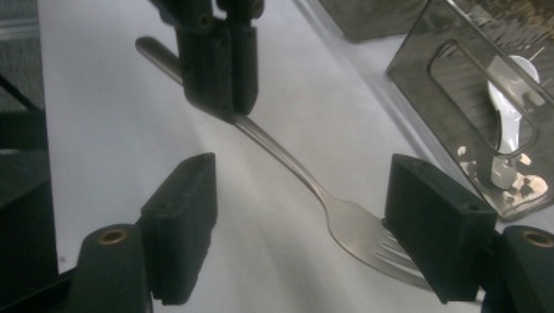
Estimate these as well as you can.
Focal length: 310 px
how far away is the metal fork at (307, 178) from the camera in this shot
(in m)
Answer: 0.195 m
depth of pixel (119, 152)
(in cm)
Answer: 18.5 cm
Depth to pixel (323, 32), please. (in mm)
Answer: 286 mm
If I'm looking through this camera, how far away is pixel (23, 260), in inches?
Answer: 7.5 in
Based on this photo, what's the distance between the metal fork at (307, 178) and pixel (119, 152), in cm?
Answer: 11.5 cm
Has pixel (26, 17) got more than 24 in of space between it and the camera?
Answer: Yes
